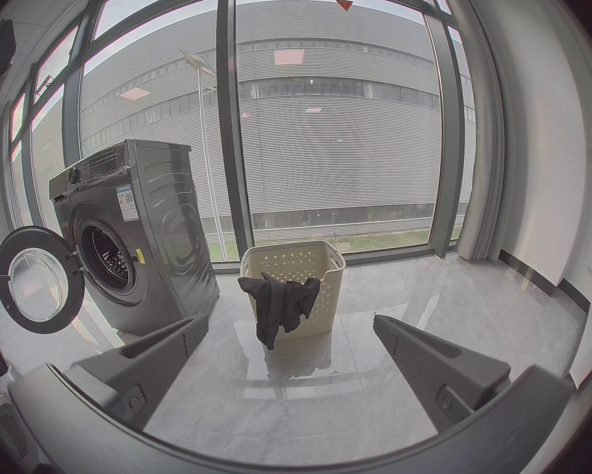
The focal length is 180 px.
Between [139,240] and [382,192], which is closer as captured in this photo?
[139,240]

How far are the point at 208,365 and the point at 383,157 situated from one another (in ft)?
4.841

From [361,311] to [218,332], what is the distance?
27.98 inches

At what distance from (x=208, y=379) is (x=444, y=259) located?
1690 mm

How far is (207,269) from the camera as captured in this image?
86.0cm

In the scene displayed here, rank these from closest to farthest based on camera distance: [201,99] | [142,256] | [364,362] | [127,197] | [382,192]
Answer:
1. [127,197]
2. [142,256]
3. [364,362]
4. [201,99]
5. [382,192]

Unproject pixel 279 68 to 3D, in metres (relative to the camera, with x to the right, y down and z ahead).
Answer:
(-0.084, -0.976, 0.758)

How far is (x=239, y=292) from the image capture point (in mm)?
1026

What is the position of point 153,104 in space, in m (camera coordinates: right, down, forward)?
(-0.923, -0.858, 0.745)

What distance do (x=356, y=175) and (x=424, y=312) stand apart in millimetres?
891

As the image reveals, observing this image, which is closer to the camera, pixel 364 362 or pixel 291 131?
pixel 364 362

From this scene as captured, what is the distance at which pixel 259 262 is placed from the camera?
0.803 m

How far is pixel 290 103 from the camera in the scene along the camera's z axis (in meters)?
0.860

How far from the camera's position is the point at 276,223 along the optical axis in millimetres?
1160

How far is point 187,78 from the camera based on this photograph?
71.6cm

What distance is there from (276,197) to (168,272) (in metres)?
0.755

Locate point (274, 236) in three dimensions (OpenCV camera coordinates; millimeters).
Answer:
(-144, -1, 1198)

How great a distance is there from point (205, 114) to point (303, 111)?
1.947ft

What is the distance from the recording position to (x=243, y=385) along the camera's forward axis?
52.2 centimetres

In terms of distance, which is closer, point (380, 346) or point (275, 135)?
point (380, 346)

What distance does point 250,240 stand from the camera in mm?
1103

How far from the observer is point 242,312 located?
34.21 inches

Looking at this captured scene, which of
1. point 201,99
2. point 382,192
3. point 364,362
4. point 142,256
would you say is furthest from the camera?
point 382,192
